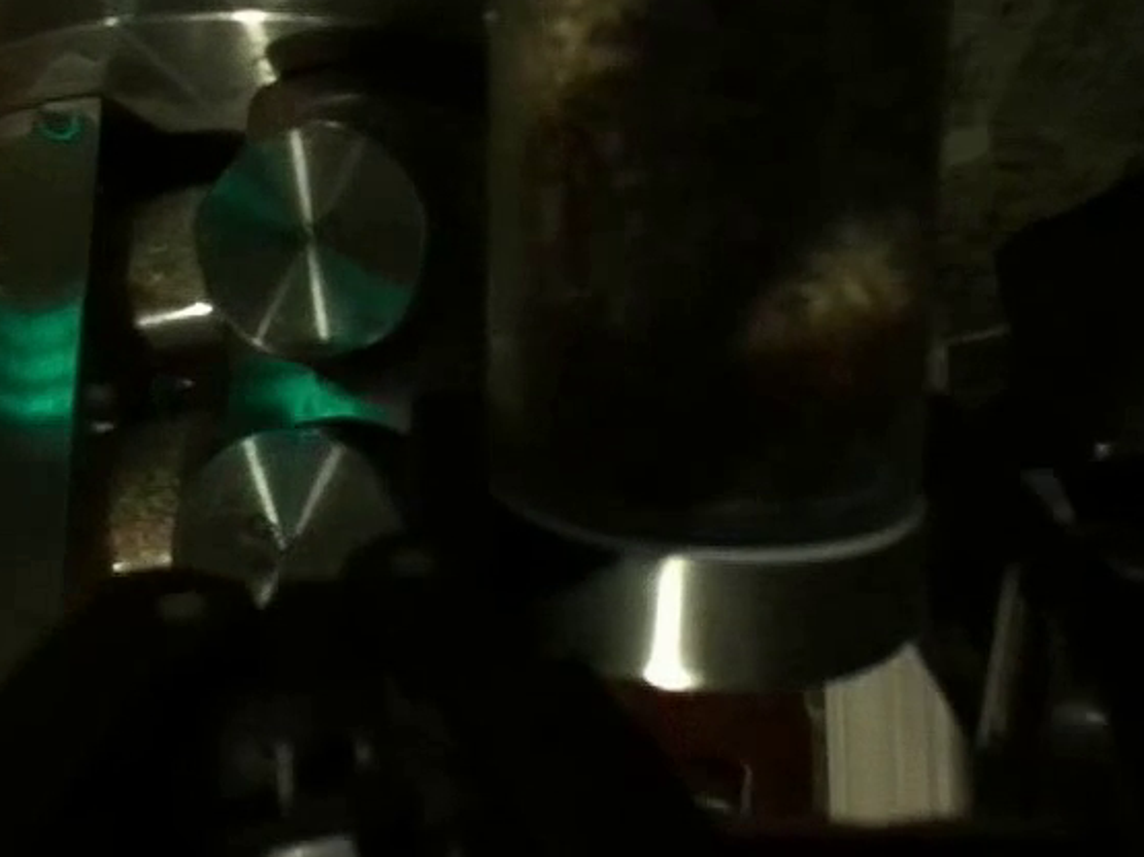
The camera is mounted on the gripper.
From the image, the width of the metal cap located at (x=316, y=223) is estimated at 4.4 cm.
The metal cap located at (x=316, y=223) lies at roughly 27.7 cm from the camera.
